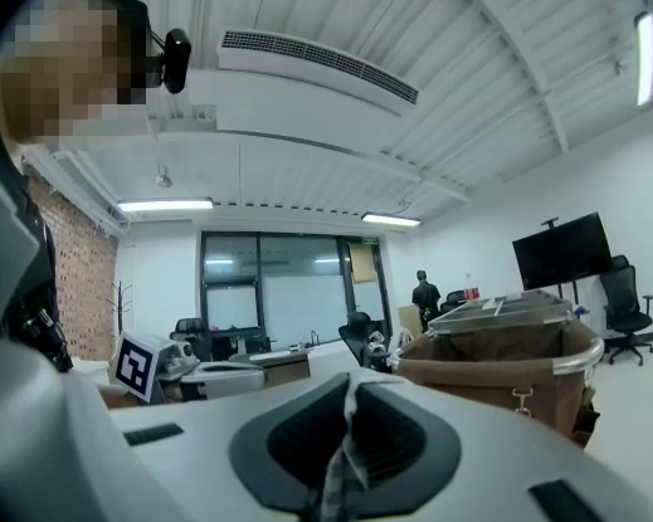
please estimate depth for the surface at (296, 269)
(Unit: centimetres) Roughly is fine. 365 centimetres.
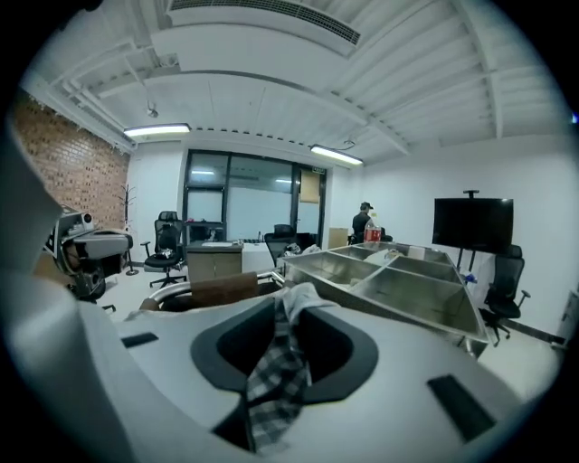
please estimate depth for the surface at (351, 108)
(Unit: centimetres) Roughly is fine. 149 centimetres.
